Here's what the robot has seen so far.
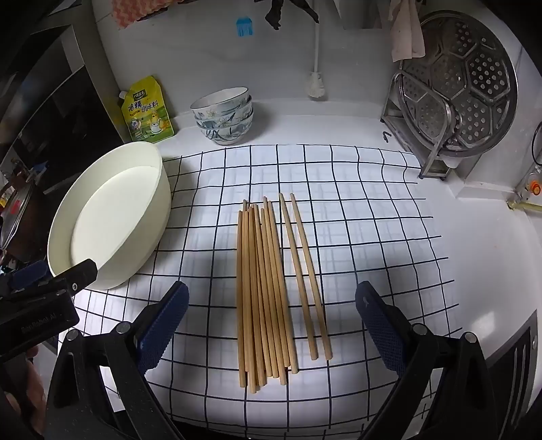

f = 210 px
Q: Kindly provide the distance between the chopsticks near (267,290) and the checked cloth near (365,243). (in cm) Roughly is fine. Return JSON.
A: {"value_cm": 15}
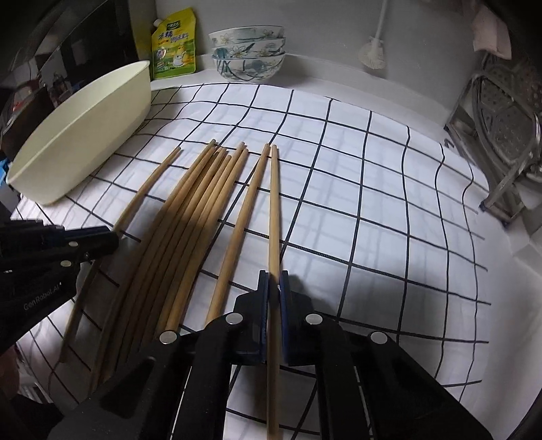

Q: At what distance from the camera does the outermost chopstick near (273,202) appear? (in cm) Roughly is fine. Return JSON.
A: {"value_cm": 16}
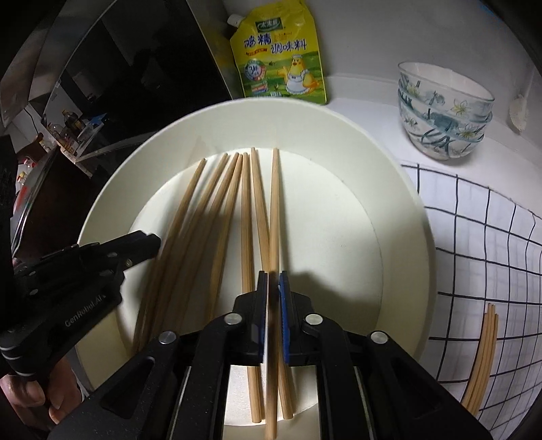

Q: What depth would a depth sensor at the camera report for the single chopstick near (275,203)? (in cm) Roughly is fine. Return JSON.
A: {"value_cm": 17}
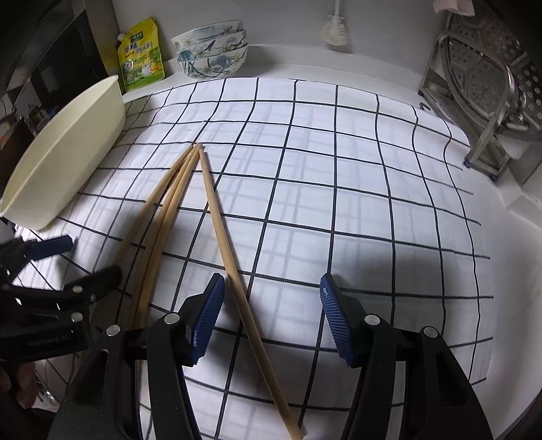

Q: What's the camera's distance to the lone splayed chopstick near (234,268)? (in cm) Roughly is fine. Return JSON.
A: {"value_cm": 13}
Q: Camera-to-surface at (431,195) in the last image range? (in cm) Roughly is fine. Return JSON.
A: {"value_cm": 15}
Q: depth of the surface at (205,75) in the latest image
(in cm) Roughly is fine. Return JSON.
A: {"value_cm": 24}
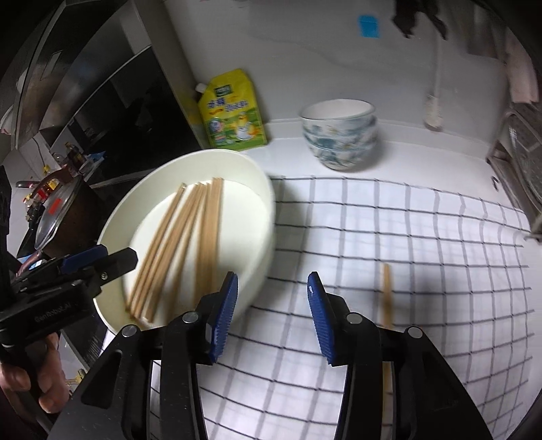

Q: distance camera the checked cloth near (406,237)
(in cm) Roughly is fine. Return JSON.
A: {"value_cm": 23}
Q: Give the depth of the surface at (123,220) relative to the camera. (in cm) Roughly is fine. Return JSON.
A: {"value_cm": 30}
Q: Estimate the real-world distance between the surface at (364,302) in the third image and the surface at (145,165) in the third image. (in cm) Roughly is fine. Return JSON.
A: {"value_cm": 25}
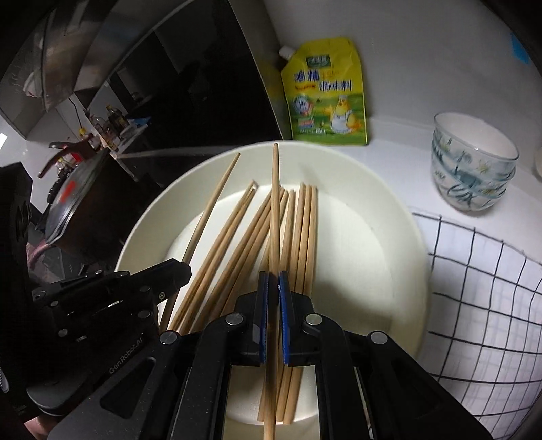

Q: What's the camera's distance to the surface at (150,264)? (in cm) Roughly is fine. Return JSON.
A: {"value_cm": 23}
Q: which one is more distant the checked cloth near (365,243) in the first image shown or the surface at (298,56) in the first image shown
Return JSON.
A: {"value": "surface at (298,56) in the first image shown"}
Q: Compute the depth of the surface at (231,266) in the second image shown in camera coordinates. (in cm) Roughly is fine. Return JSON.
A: {"value_cm": 13}
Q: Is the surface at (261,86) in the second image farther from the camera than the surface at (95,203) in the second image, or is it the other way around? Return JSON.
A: {"value": "surface at (261,86) in the second image"}
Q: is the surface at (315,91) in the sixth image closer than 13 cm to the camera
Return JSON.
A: {"value": false}
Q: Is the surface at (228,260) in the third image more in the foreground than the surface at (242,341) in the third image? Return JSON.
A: {"value": false}
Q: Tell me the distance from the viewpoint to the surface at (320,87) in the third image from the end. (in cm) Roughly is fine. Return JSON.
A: {"value_cm": 19}
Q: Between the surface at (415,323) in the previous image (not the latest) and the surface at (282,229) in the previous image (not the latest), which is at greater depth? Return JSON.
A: {"value": "surface at (282,229) in the previous image (not the latest)"}
